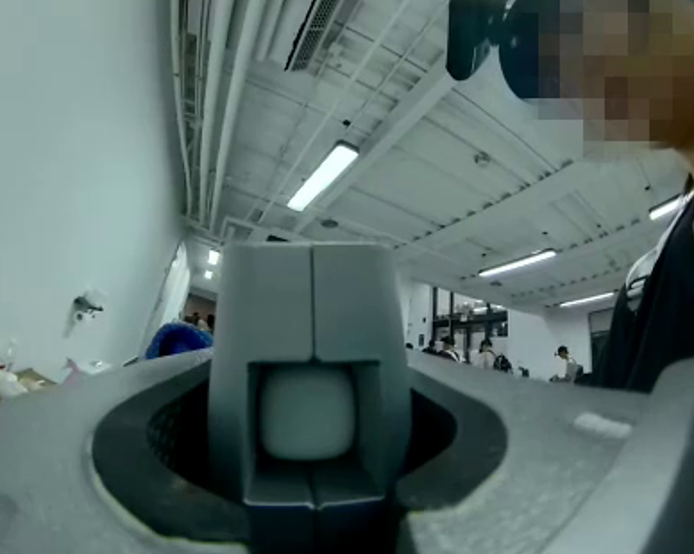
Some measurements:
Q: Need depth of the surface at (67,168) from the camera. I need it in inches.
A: 28.3 inches
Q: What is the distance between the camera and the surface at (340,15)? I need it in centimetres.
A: 110.7 centimetres
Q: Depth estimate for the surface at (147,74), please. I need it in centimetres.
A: 98.4 centimetres
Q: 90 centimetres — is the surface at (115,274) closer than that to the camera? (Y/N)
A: N
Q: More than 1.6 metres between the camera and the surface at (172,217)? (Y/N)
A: Y
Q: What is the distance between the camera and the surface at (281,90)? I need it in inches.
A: 65.5 inches
